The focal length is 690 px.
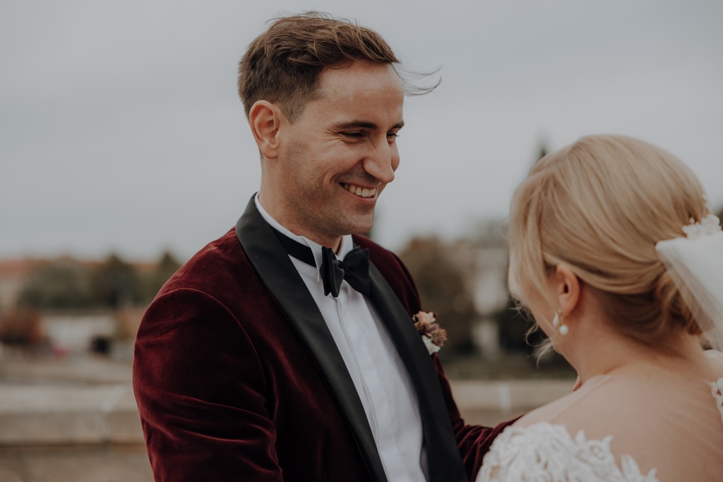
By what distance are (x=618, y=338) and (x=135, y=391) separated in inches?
53.1

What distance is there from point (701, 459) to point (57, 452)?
10.6 ft

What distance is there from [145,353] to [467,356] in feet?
126

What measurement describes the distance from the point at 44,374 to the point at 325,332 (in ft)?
193

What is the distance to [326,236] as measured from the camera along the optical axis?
243 centimetres

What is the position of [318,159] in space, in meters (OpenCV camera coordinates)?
(-0.14, -0.27, 2.29)

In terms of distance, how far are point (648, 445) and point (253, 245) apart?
1313 mm

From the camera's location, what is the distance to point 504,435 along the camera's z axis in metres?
1.63

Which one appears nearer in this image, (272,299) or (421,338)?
(272,299)

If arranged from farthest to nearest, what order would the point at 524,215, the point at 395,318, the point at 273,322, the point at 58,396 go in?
the point at 58,396
the point at 395,318
the point at 273,322
the point at 524,215

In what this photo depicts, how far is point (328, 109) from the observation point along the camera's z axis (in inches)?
89.6

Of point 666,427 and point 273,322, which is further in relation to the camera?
point 273,322

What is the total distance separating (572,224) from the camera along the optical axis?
64.7 inches

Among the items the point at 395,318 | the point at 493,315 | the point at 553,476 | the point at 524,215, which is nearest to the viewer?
the point at 553,476

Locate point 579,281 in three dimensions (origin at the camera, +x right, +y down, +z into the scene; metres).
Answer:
(0.53, 0.10, 1.66)

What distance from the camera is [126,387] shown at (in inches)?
163

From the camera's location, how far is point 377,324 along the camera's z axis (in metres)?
2.52

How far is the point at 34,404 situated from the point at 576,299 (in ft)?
11.2

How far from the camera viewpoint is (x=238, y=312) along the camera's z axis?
205 centimetres

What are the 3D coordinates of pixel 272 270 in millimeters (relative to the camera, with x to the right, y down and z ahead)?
(-287, 95, 2207)

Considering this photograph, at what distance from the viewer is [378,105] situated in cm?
229

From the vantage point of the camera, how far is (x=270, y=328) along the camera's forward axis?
208 cm

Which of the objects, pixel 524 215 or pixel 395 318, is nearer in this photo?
pixel 524 215
